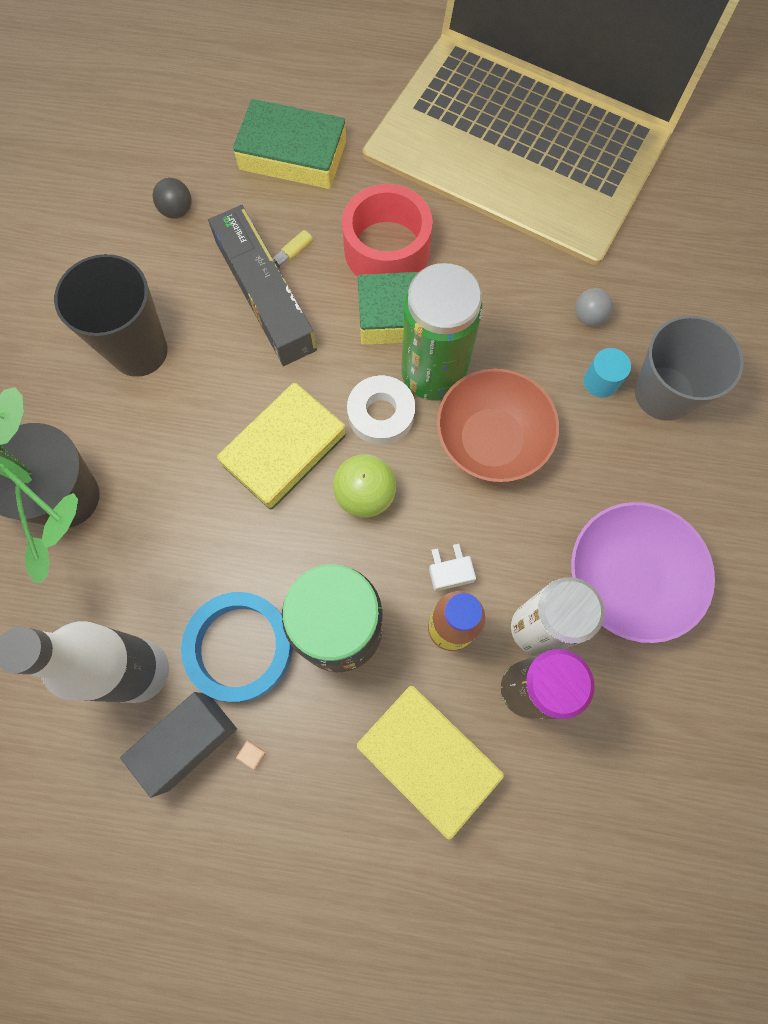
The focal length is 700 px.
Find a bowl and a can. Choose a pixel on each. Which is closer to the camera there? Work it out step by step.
Bowl: pixel (645, 571), depth ≈ 69.9 cm
Can: pixel (548, 686), depth ≈ 54.2 cm
Compare the depths: 54.2 < 69.9
Answer: can
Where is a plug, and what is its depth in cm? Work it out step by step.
Position in the image: (451, 570)
Edges: (429, 571), (470, 561)
Size in pixels = sqrt((470 - 429)^2 + (571 - 561)^2) = 42 px
Actual size ≈ 4.1 cm
Distance = focal length * actual size / size in pixels = 700 * 4.1 / 42 = 68.3 cm
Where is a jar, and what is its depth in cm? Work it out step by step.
Position in the image: (439, 329)
Edges: (404, 323), (474, 340)
Size in pixels = sqrt((474 - 404)^2 + (340 - 323)^2) = 72 px
Actual size ≈ 6.7 cm
Distance = focal length * actual size / size in pixels = 700 * 6.7 / 72 = 65.1 cm
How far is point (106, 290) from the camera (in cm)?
71.7
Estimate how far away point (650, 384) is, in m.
0.70
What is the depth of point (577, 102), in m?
0.85
